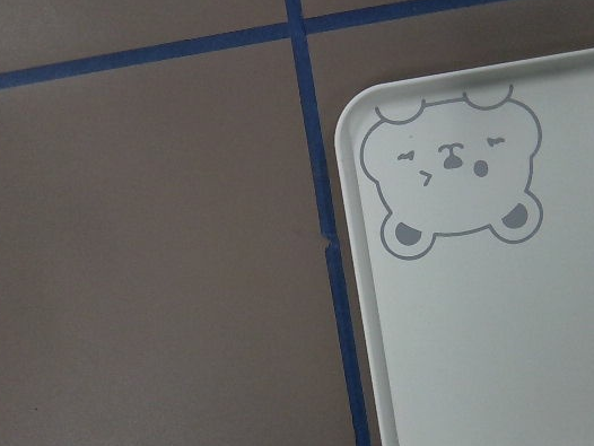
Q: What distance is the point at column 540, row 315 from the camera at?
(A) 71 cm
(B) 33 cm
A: (B)
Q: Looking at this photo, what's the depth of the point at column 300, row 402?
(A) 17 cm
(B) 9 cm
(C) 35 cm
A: (C)
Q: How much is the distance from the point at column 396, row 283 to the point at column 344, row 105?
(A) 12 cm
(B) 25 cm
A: (A)
